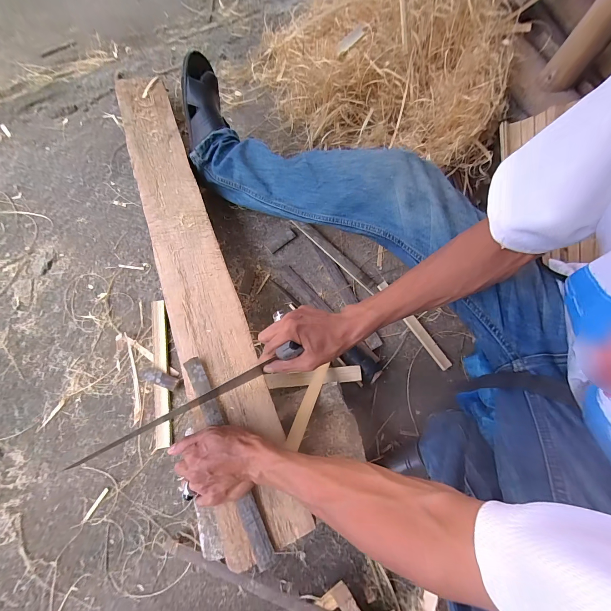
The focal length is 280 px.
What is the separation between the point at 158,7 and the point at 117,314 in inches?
45.15

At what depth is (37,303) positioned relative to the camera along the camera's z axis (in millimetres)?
622

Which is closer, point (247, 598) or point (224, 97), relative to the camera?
point (247, 598)

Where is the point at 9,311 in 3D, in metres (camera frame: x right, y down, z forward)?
(-0.646, 0.012, 0.613)

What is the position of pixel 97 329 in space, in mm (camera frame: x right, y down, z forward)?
(-453, 52, 611)

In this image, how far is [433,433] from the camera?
1.618 feet

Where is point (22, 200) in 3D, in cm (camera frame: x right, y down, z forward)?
(-69.6, -26.0, 69.1)

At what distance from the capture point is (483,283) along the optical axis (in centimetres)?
34.6

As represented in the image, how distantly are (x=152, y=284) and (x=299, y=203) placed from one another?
38.5 cm

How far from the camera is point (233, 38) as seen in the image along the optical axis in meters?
0.876

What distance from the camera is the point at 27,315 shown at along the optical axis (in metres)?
0.614

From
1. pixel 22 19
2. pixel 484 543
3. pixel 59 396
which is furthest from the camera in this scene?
pixel 22 19

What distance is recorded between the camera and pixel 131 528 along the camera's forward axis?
0.507m

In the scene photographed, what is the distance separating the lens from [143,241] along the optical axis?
2.215ft

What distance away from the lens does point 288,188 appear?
572 millimetres

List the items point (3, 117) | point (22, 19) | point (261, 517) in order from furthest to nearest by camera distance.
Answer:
1. point (22, 19)
2. point (3, 117)
3. point (261, 517)

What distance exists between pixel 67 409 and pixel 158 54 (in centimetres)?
99.6

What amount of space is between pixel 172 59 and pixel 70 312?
2.564ft

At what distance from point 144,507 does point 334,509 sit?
0.441 m

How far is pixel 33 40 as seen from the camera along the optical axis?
2.941 ft

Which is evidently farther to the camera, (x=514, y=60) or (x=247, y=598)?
(x=514, y=60)

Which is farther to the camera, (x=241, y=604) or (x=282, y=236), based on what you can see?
(x=282, y=236)

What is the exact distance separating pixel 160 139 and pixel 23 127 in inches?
16.86
